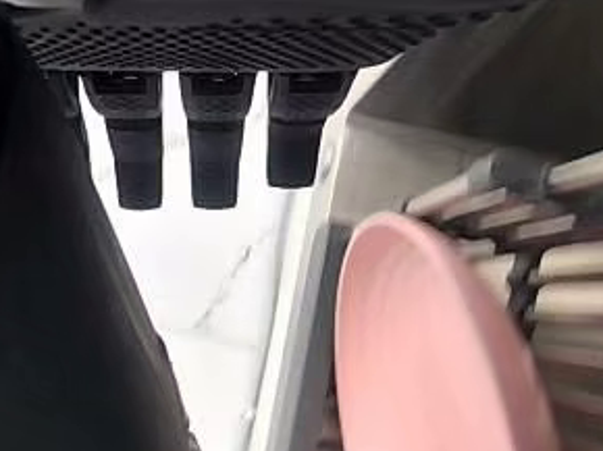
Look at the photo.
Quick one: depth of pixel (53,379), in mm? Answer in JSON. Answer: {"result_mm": 60}
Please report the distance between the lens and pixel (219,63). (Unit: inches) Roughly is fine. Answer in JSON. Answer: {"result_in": 4}
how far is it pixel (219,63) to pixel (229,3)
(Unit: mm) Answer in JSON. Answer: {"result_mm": 31}
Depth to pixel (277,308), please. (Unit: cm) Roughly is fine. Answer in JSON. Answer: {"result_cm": 59}
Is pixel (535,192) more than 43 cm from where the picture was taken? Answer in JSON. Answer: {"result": false}
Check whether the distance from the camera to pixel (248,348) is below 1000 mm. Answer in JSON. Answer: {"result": true}
